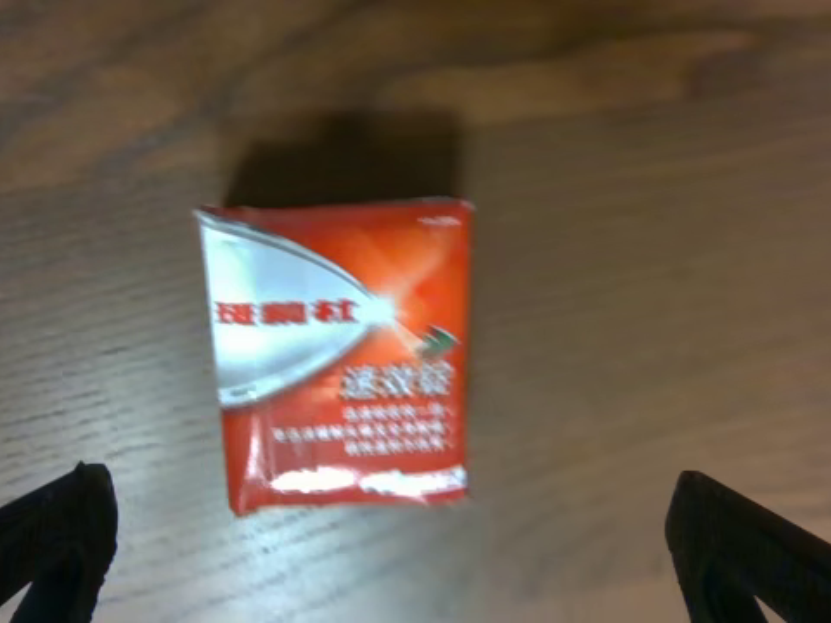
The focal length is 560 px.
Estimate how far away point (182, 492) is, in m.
0.192
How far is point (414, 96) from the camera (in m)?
0.166
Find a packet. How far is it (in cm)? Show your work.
Location: (338, 277)
Opposite edges: (334, 206), (346, 502)
Size in pixels = √((346 - 334)² + (502 - 206)²) = 296 px
True size ≈ 8.3 cm
Depth = focal length · true size / size in pixels = 560 · 8.3 / 296 = 15.7 cm
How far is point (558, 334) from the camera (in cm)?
19.1
